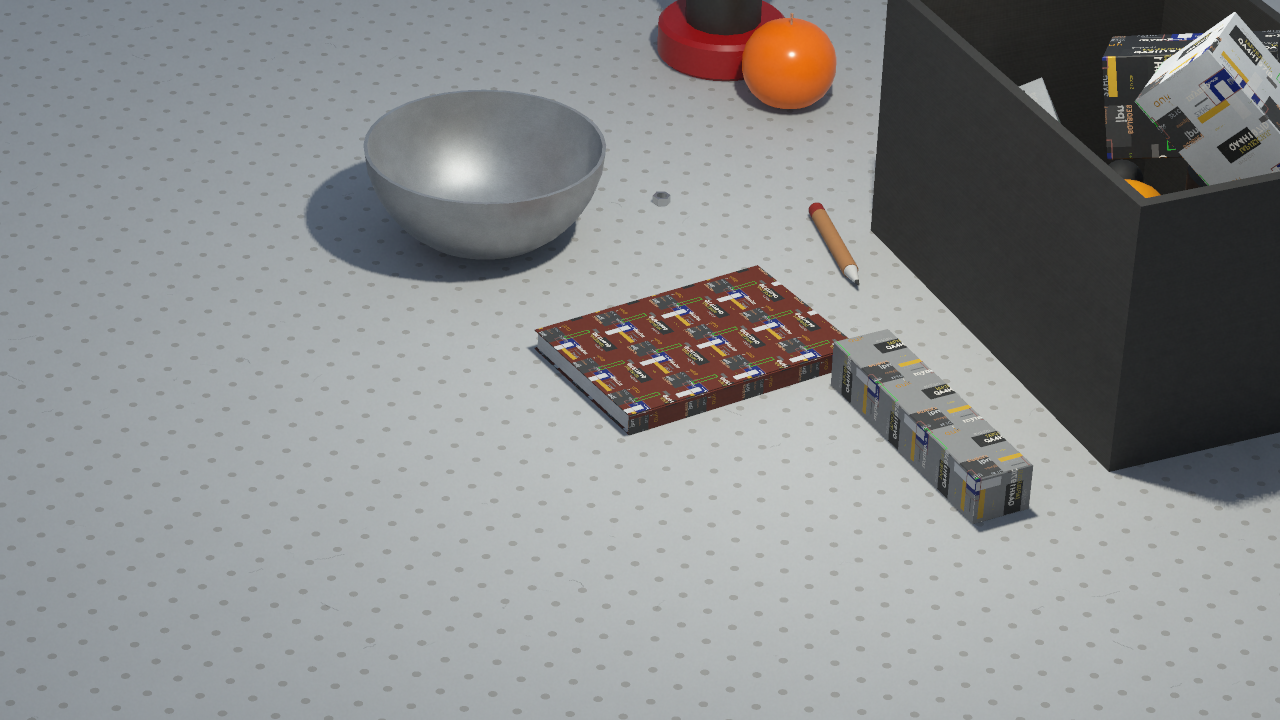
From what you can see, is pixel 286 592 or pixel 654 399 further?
pixel 654 399

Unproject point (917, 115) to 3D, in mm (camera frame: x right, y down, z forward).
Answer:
(216, -190, 2609)

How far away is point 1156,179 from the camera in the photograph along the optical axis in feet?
9.142

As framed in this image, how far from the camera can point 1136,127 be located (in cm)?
252.0

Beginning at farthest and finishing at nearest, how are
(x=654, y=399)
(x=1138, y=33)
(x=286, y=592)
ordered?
(x=1138, y=33) > (x=654, y=399) > (x=286, y=592)

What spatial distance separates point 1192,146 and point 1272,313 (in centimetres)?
13.4

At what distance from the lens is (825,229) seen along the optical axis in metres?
2.703

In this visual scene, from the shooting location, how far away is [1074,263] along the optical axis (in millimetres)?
2421

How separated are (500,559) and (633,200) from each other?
523mm

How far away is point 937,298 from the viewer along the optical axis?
2637 mm

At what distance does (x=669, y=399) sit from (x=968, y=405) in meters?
0.219

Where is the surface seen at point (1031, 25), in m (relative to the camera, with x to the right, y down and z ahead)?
(0.312, -0.267, 2.677)

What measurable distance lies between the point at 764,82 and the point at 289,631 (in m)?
0.826

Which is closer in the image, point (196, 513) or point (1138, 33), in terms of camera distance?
point (196, 513)

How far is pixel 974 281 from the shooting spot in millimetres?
2573

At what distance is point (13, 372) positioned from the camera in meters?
2.507

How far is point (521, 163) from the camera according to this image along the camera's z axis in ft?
9.016
